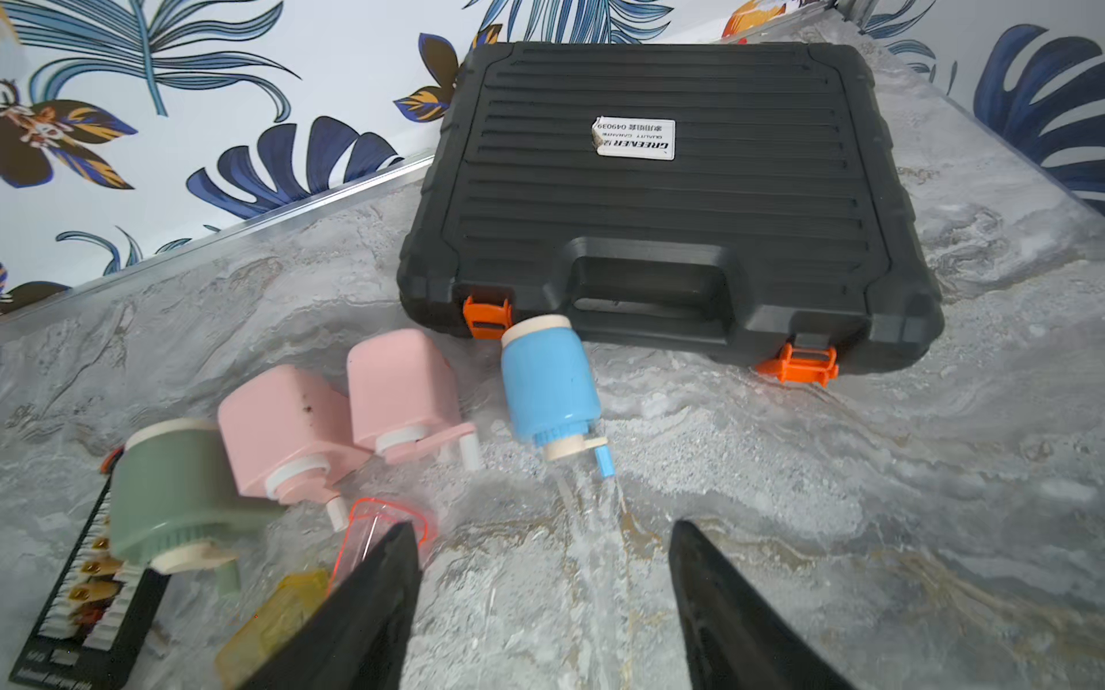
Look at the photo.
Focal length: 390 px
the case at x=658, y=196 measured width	35.6 cm
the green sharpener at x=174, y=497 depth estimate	22.4 cm
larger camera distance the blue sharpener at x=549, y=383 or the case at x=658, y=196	the case
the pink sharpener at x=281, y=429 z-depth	23.7 cm
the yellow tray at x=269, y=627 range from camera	25.3 cm
